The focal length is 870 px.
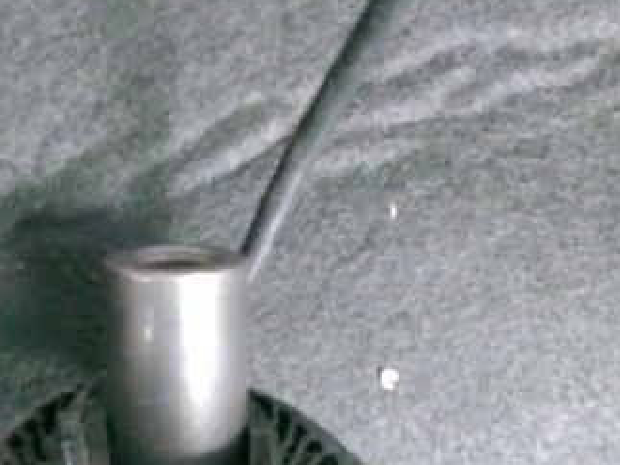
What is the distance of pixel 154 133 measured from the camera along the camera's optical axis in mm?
145

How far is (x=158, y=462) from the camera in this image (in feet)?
0.370

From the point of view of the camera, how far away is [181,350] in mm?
110

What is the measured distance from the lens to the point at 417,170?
0.513ft

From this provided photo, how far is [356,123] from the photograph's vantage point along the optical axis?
155 mm

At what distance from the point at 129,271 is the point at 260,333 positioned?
0.043 metres

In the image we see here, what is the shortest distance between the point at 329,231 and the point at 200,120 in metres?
0.029

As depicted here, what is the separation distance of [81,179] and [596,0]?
9.9 cm

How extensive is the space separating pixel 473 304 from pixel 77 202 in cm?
7.0

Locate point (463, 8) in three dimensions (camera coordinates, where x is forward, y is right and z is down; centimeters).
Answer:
(16.3, 2.7, -4.0)

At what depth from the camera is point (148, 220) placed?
144 mm

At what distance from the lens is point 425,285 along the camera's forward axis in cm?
15.4

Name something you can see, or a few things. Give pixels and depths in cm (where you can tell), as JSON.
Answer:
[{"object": "black sleeve", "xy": [175, 342], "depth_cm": 10.9}, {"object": "black cable", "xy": [352, 52]}]

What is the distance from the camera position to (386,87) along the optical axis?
0.519 feet

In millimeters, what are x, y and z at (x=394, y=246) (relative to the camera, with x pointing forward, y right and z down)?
(153, 14, 3)
